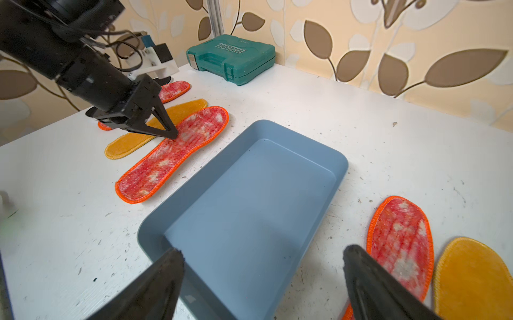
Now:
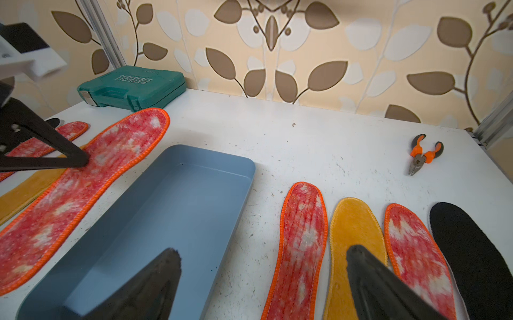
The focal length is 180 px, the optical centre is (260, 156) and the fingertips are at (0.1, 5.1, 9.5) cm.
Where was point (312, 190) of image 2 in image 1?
[415, 211]
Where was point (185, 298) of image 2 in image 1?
[258, 274]
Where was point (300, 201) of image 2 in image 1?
[396, 220]
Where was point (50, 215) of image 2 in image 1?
[156, 165]
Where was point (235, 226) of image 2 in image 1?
[316, 222]
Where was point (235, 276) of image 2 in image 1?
[309, 275]
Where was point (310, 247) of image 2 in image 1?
[405, 281]
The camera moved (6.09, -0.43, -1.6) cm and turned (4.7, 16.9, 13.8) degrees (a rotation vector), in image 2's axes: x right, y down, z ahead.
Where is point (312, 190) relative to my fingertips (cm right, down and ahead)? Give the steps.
In image 1: (415, 211)
Lens distortion: small
Corrected for the turn = (415, 211) rotated by (-4.7, -16.9, -13.8) degrees = (350, 189)
Shift in x = 350 - 312 = 38 px
Pixels from centre = 350 - 260 = 90 px
Depth = (focal length * move right - pixels from centre * move ahead) / shift = (180 * 6.09 - 90 * (-1.6)) / 38 = (1096.2 - (-144)) / 38 = 1240.2 / 38 = 32.6 cm
Right of the camera: about 9.4 cm
Down from the camera: about 5.6 cm
From the fingertips = (right, down, depth) - fingertips = (9.4, 5.6, 32.6) - (0.1, 5.1, 9.5) = (9.3, 0.5, 23.1) cm
Would closing now pinch that exact spot? no
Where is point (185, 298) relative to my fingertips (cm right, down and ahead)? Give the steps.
In image 1: (258, 274)
Lens distortion: small
Corrected for the turn = (258, 274) rotated by (-4.7, -16.9, -13.8) degrees = (235, 303)
Shift in x = 235 - 185 = 50 px
Pixels from centre = 235 - 260 = -25 px
Depth = (focal length * move right - pixels from centre * move ahead) / shift = (180 * 6.09 - (-25) * (-1.6)) / 50 = (1096.2 - 40) / 50 = 1056.2 / 50 = 21.1 cm
Right of the camera: about -8.9 cm
Down from the camera: about 15.6 cm
From the fingertips = (right, down, depth) - fingertips = (-8.9, 15.6, 21.1) - (0.1, 5.1, 9.5) = (-9.0, 10.5, 11.6) cm
Would closing now pinch that exact spot? no
